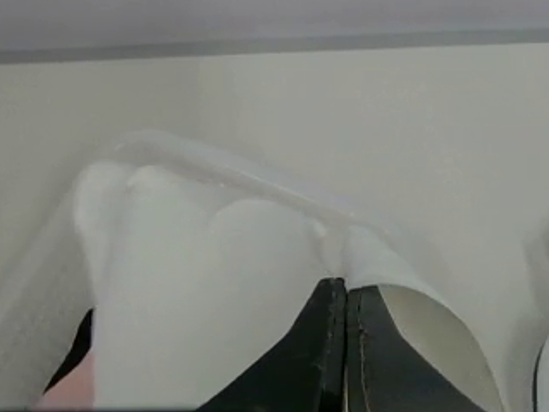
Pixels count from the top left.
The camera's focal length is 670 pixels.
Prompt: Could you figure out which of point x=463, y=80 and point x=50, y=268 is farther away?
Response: Point x=463, y=80

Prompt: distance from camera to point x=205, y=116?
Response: Roughly 69.4 centimetres

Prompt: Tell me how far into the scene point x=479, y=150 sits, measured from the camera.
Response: Roughly 67.4 centimetres

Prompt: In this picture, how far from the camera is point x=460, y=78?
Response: Roughly 71.7 centimetres

